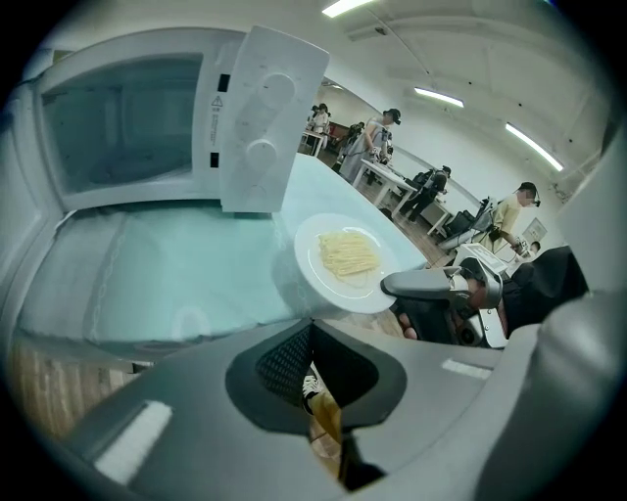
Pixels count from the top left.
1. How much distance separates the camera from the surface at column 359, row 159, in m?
about 1.844m
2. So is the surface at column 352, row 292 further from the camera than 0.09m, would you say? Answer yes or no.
yes
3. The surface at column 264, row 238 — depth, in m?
about 0.215m
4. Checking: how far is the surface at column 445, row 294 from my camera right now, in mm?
about 130mm
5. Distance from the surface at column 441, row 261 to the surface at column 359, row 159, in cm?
about 237.4cm
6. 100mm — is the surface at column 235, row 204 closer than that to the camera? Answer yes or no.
no
